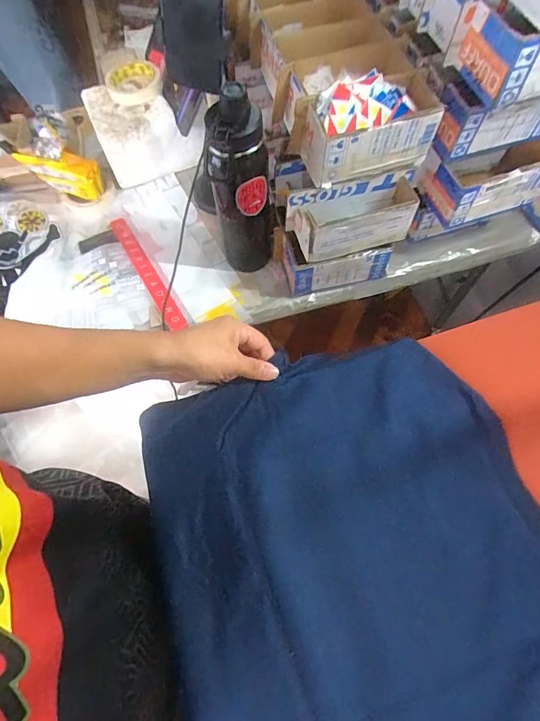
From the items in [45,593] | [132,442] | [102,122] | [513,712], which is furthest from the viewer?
[132,442]

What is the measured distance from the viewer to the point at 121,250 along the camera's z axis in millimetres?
701

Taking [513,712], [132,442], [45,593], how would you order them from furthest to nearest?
[132,442], [513,712], [45,593]

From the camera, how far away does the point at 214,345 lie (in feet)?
1.273

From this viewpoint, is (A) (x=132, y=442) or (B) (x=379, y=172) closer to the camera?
(B) (x=379, y=172)

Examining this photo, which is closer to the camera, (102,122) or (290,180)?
(290,180)

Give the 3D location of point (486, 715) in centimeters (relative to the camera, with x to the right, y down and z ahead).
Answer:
(17.3, 28.4, 32.0)

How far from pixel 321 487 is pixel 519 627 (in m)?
0.201

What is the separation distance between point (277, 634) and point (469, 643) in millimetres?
166

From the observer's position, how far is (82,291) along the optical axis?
67.5 centimetres

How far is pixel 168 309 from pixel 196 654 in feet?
1.529

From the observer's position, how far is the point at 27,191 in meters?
0.777

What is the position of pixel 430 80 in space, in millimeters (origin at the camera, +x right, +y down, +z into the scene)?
(209, -365, 522)

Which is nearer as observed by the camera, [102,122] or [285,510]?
[285,510]

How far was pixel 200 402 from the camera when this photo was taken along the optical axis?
0.453 m

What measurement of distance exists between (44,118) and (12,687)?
92.7 centimetres

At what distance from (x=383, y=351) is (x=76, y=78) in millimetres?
1319

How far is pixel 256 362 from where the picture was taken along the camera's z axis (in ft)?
1.408

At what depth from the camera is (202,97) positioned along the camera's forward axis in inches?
24.38

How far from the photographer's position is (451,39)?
47.6 cm

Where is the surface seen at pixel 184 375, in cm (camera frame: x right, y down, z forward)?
(-8.6, 1.5, 40.7)

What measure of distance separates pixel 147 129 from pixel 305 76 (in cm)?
30.9

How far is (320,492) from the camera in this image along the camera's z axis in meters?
0.401
